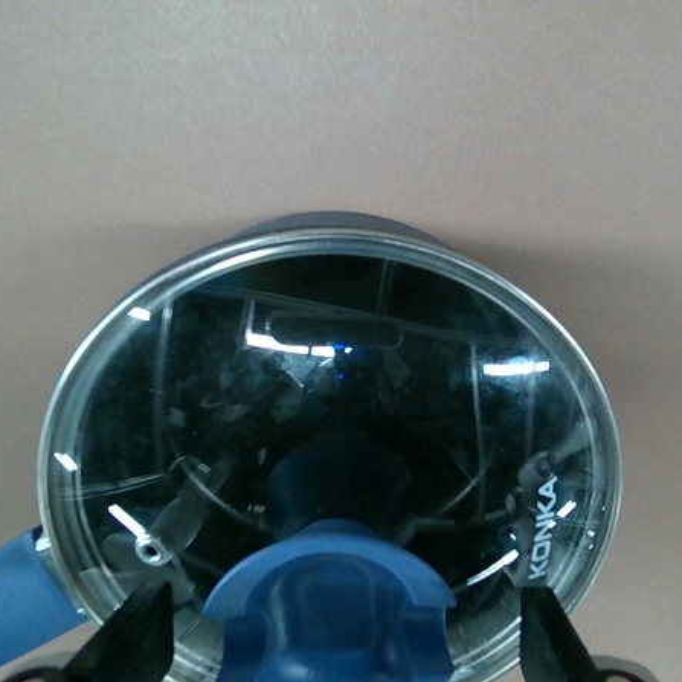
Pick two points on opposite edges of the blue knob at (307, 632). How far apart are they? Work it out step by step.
Actual size: about 5.2 cm
Endpoints: (223, 632), (444, 632)
Size in pixels = 444 - 223 = 221 px
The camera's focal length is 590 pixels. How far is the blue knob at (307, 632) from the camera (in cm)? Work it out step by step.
Depth = focal length * actual size / size in pixels = 590 * 5.2 / 221 = 13.9 cm
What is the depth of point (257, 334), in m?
0.173
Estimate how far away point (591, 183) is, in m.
0.230
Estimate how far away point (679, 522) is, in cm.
29.5
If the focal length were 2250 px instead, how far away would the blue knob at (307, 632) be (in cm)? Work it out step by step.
Depth = focal length * actual size / size in pixels = 2250 * 5.2 / 221 = 52.9 cm
